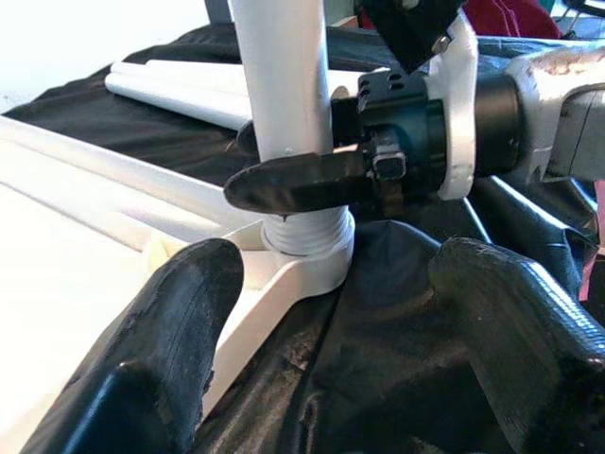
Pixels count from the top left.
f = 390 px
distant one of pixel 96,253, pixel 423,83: pixel 96,253
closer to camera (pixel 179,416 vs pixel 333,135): pixel 179,416
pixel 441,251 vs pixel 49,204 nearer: pixel 441,251
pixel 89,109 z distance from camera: 43 cm
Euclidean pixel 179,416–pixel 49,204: 28 cm
